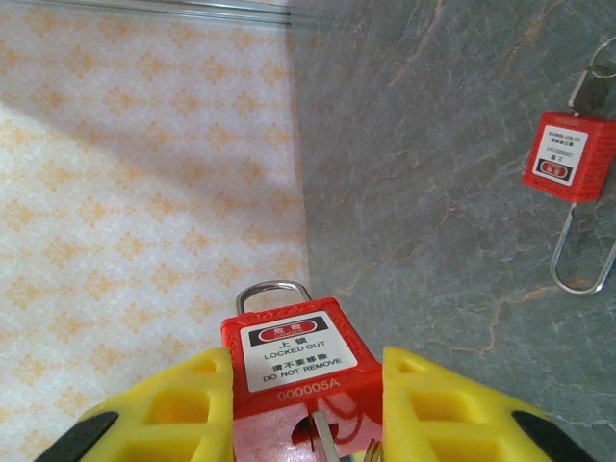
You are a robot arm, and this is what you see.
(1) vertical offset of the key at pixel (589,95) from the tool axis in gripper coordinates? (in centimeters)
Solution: It's 4.8 centimeters up.
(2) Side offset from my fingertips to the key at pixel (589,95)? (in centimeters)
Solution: Around 15.6 centimeters to the right.
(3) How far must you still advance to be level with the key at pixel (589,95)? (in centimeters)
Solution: I'd say 15.2 centimeters.
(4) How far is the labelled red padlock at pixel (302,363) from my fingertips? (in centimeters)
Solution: I'd put it at 0.8 centimeters.
